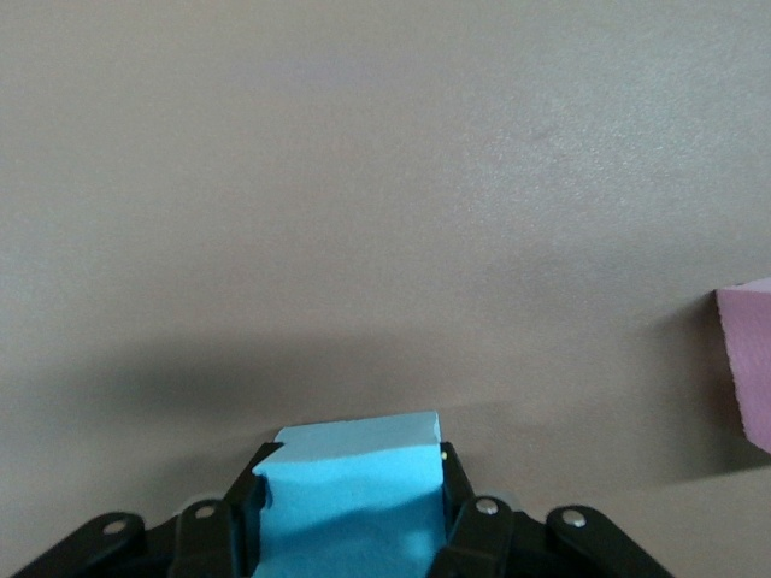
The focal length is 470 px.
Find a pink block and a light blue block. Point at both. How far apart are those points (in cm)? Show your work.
Pink block: pixel (745, 304), depth: about 16.0 cm
Light blue block: pixel (352, 508), depth: about 12.5 cm
Gap across the image: about 14.4 cm
Depth gap = 16.0 - 12.5 = 3.5 cm
Distance = sqrt(gap across the image^2 + depth gap^2) = sqrt(14.4^2 + 3.5^2) = 14.8 cm
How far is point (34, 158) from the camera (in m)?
0.192
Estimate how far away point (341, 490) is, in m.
0.126
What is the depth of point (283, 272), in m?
0.186
